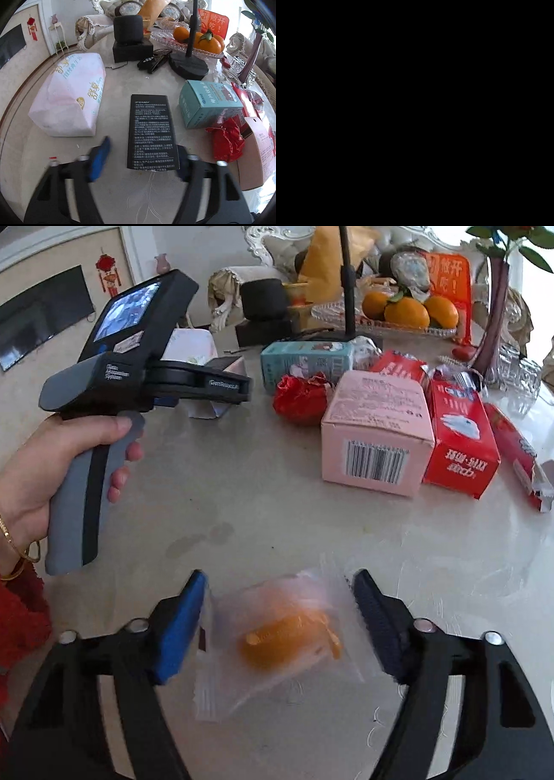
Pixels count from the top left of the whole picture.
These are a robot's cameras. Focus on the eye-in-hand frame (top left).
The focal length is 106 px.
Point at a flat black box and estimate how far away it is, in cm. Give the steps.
Pixel: (151, 131)
Edge pixels: (128, 132), (174, 133)
Size in pixels = sqrt((174 - 128)^2 + (133 - 132)^2) = 46 px
Physical size: about 3.8 cm
Distance = focal length * physical size / size in pixels = 106 * 3.8 / 46 = 8.8 cm
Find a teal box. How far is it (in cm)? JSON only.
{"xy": [207, 103], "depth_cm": 9.5}
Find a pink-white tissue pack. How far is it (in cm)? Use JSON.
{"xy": [69, 98], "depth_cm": 8.9}
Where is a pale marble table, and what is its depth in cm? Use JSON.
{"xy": [120, 189], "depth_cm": 8.9}
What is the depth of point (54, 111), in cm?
8.8
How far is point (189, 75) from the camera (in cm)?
19.0
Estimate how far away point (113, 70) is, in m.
0.224
